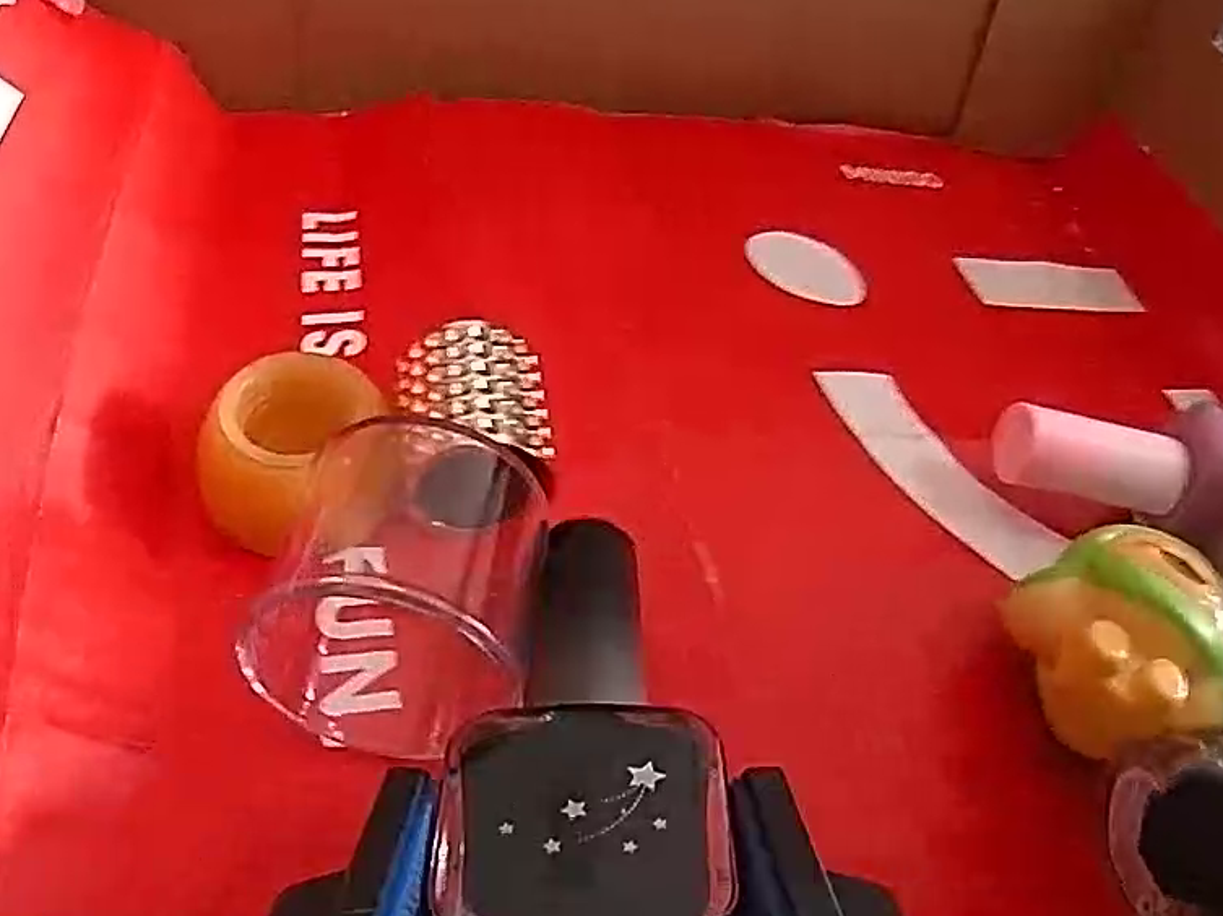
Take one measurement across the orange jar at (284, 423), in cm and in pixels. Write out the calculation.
True size ≈ 3.5 cm
Opposite edges: (211, 522), (333, 358)
Size in the image = √((333 - 211)² + (522 - 358)²) = 204 px
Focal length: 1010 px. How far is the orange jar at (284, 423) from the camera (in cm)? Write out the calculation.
Depth = focal length · true size / size in the image = 1010 · 3.5 / 204 = 17.3 cm
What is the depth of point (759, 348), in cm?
22.0
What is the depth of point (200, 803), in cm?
13.5
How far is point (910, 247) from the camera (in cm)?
26.8
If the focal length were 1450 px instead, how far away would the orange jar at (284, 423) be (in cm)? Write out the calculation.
Depth = focal length · true size / size in the image = 1450 · 3.5 / 204 = 24.9 cm
